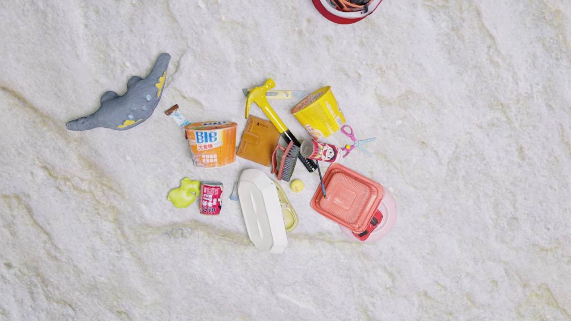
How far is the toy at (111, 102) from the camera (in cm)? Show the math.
Edge pixels: (66, 127), (170, 56)
Real size across the view ≈ 35.8 cm
Apparent size = √((170 - 66)² + (127 - 56)²) = 126 px
Focal length ≈ 410 px
Depth = focal length · real size / apparent size = 410 · 35.8 / 126 = 116.5 cm
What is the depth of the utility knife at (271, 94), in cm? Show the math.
Edge pixels: (243, 92), (307, 95)
Real size across the view ≈ 19.1 cm
Apparent size = √((307 - 243)² + (95 - 92)²) = 64 px
Depth = focal length · real size / apparent size = 410 · 19.1 / 64 = 122.4 cm
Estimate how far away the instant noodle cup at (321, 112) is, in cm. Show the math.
Edge pixels: (290, 113), (330, 86)
Real size across the view ≈ 13.7 cm
Apparent size = √((330 - 290)² + (113 - 86)²) = 48 px
Depth = focal length · real size / apparent size = 410 · 13.7 / 48 = 117.0 cm
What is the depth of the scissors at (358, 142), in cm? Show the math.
Edge pixels: (342, 125), (371, 156)
Real size across the view ≈ 12.8 cm
Apparent size = √((371 - 342)² + (156 - 125)²) = 42 px
Depth = focal length · real size / apparent size = 410 · 12.8 / 42 = 125.0 cm
